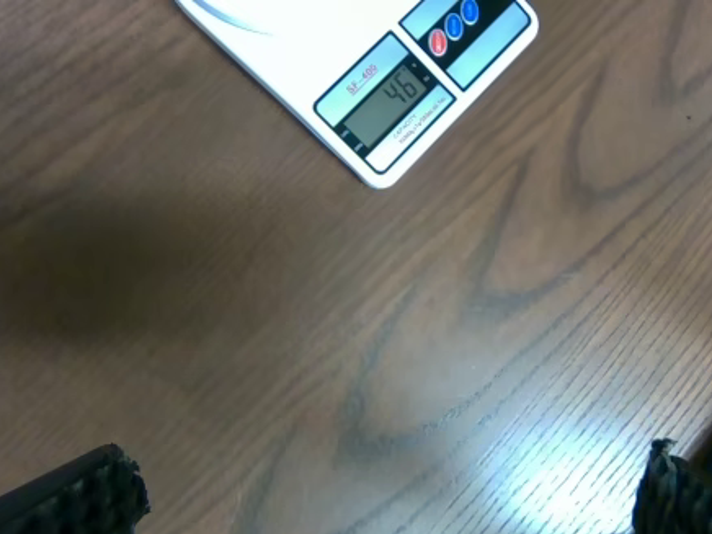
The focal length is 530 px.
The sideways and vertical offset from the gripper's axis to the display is 0 centimetres right and 4 centimetres up.
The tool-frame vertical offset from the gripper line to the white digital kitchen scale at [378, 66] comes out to 6 centimetres up.
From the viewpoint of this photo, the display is 31 centimetres away.
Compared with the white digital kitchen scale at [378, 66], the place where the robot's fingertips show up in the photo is lower.
